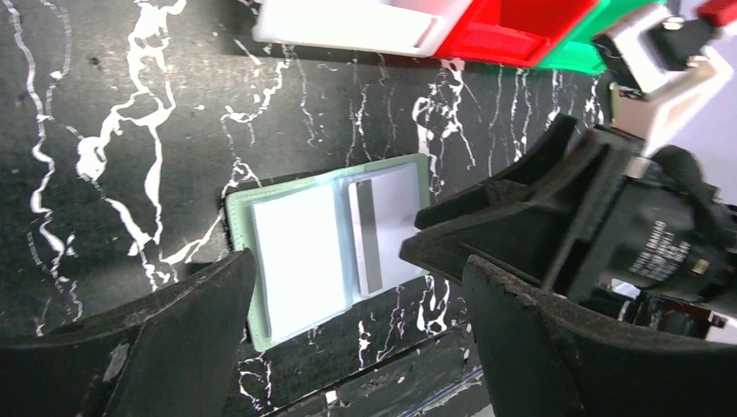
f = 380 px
depth excess of pixel column 101, row 56 over pixel column 201, row 319 (cm) = 7.3
which farther pixel column 301, row 68 or pixel column 665, row 107 = pixel column 301, row 68
farther from viewpoint pixel column 283, row 85 vs pixel column 301, row 379 = pixel column 301, row 379
pixel column 129, row 274 depth (cm) = 19.6
